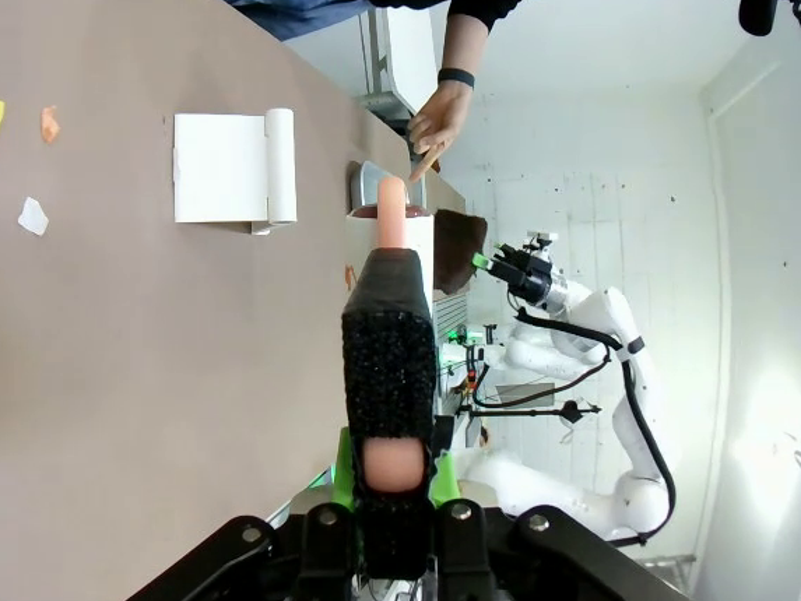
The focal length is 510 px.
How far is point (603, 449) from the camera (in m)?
3.54
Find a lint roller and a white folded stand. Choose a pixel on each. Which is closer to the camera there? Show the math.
Lint roller: pixel (389, 354), depth ≈ 9.2 cm
White folded stand: pixel (235, 169), depth ≈ 45.2 cm
Comparison: 9.2 < 45.2
Answer: lint roller
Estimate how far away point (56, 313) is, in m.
0.31
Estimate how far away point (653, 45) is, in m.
2.69
